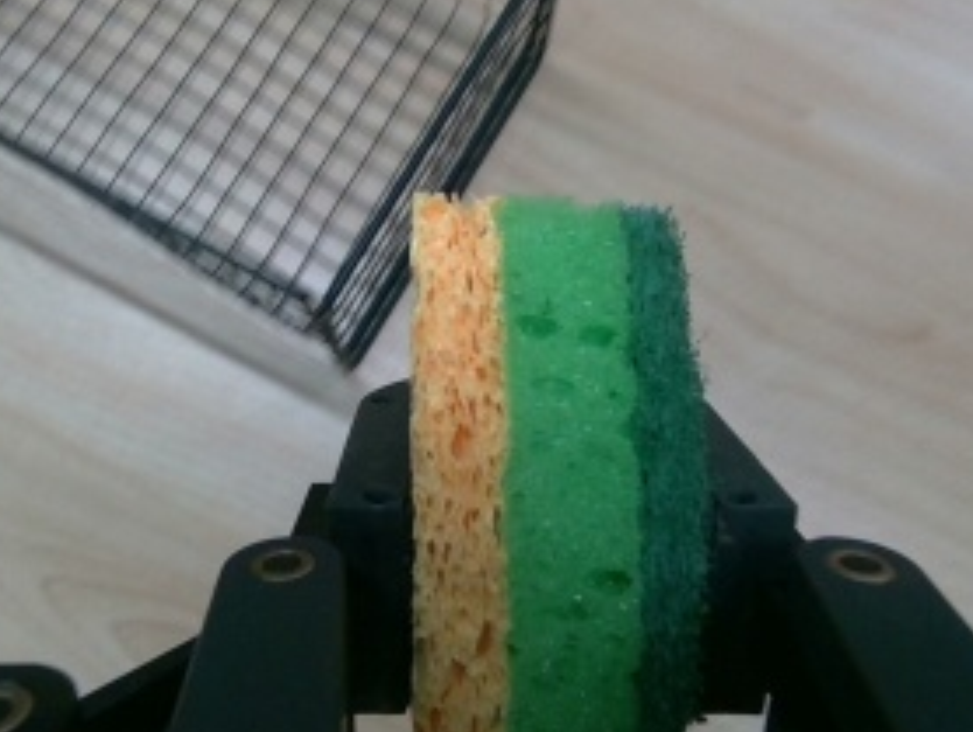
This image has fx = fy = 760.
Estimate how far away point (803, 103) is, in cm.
29.3
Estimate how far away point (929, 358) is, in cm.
27.4
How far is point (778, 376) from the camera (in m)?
0.271
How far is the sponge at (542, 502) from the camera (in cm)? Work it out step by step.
Real span ≈ 2.8 cm
Edge pixels: (414, 502), (705, 502)
Span in pixels = 705 - 414 = 291 px
Depth = focal length × real span / span in pixels = 760 × 2.8 / 291 = 7.3 cm
